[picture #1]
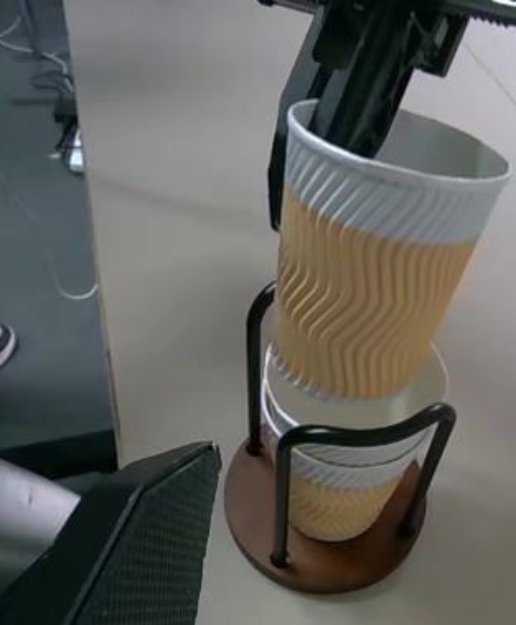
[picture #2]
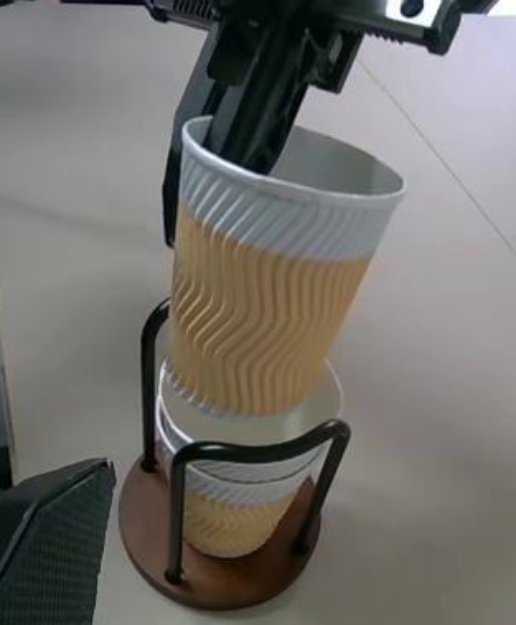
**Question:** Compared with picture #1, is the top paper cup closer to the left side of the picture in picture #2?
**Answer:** yes

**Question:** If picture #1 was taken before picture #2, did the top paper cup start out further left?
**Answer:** no

